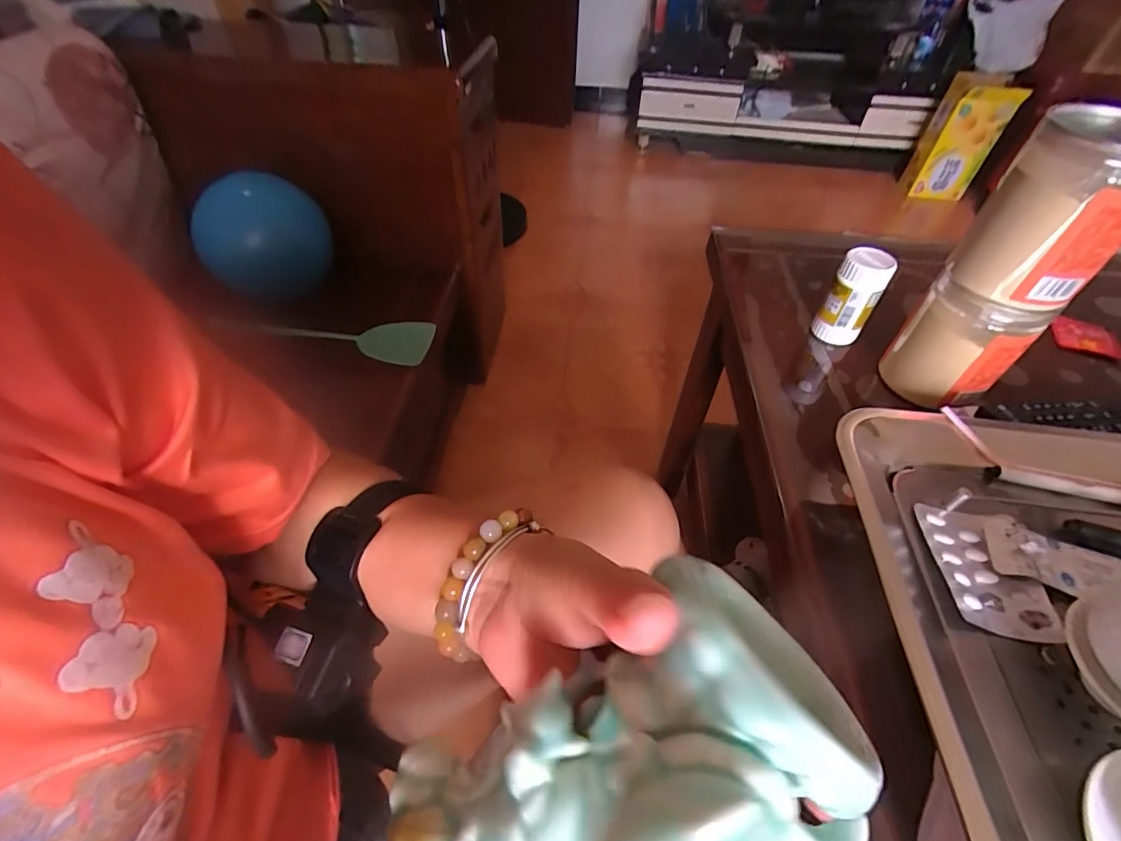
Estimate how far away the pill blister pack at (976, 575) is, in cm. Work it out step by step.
Edge pixels: (916, 504), (1040, 644)
Real size ~ 11.1 cm
Apparent size = sqrt((1040 - 916)**2 + (644 - 504)**2) = 187 px
Focal length ~ 500 px
Distance = focal length * real size / apparent size = 500 * 11.1 / 187 = 29.7 cm
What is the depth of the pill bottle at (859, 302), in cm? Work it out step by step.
Edge pixels: (878, 248), (825, 344)
Real size ~ 10.7 cm
Apparent size = sqrt((878 - 825)**2 + (344 - 248)**2) = 110 px
Distance = focal length * real size / apparent size = 500 * 10.7 / 110 = 48.6 cm
